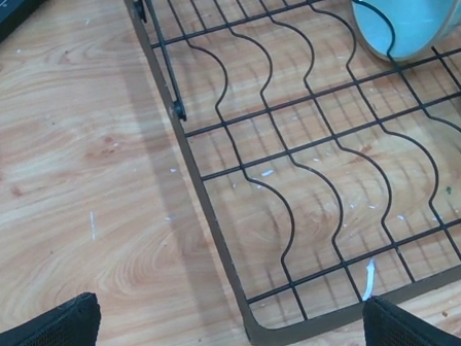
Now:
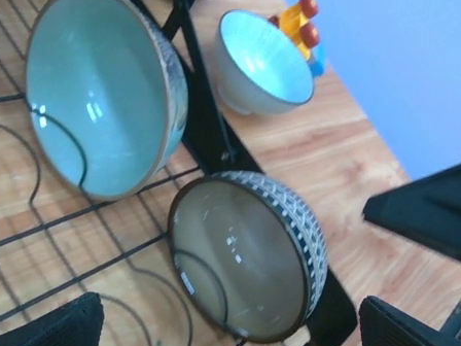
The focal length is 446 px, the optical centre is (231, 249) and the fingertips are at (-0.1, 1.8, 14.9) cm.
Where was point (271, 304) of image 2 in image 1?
out of view
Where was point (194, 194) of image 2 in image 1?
out of view
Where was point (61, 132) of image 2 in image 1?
[375, 14]
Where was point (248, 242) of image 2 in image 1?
out of view
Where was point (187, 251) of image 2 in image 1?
out of view
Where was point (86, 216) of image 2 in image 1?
[390, 80]
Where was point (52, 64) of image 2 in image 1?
out of view
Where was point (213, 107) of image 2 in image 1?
out of view
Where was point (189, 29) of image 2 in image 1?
out of view
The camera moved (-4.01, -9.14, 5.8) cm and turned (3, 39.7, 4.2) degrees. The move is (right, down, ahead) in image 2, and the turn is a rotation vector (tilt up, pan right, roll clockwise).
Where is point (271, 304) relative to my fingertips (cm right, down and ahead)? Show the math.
Same point in image 1: out of view, so can't triangulate
Depth ≈ 28.0 cm
Right of the camera = (x - centre x) · depth / focal length = (271 - 231) · 28.0 / 446 = 2.5 cm
Down from the camera = (y - centre y) · depth / focal length = (304 - 249) · 28.0 / 446 = 3.5 cm
Offset = (right, down, depth) - fingertips = (2.5, 3.5, 28.0) - (-0.1, 1.8, 14.9) = (2.6, 1.7, 13.1) cm
Would closing now pinch that exact spot? no
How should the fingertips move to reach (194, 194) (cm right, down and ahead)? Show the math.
Same point in image 1: out of view, so can't triangulate
Depth ≈ 27.9 cm
Right of the camera = (x - centre x) · depth / focal length = (194 - 231) · 27.9 / 446 = -2.3 cm
Down from the camera = (y - centre y) · depth / focal length = (194 - 249) · 27.9 / 446 = -3.4 cm
Offset = (right, down, depth) - fingertips = (-2.3, -3.4, 27.9) - (-0.1, 1.8, 14.9) = (-2.2, -5.2, 13.0) cm
Would closing now pinch that exact spot? no
